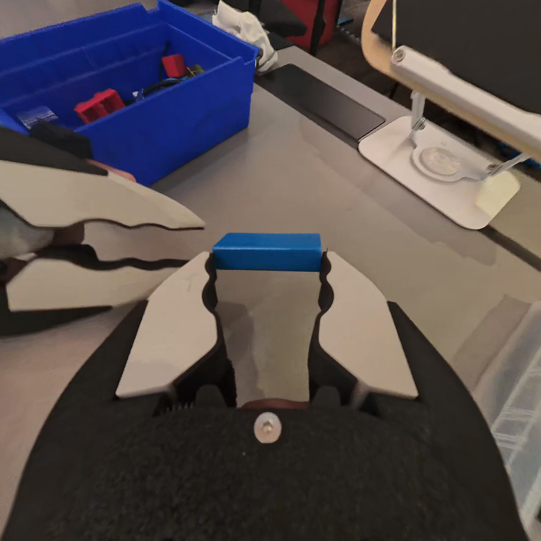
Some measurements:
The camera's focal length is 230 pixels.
Input: Can you see whether the grey table at (292, 190) or the blue block at (266, 254) is farther from the camera?
[A] the grey table
[B] the blue block
Output: A
Input: Along the viewing direction, how far away is the white stand at (424, 175)?
[A] 0.359 m
[B] 0.532 m
[C] 0.788 m
Output: A
Input: farther from camera: the blue bin at (175, 132) than the surface at (302, 161)?
[A] Yes
[B] No
Output: B
